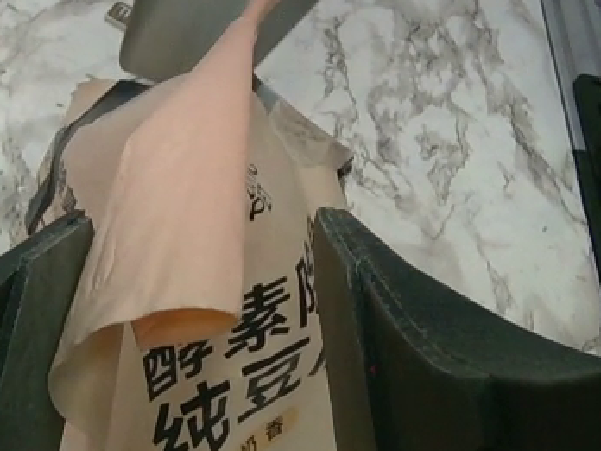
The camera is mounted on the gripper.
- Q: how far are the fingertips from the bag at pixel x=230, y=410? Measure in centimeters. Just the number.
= 8.5
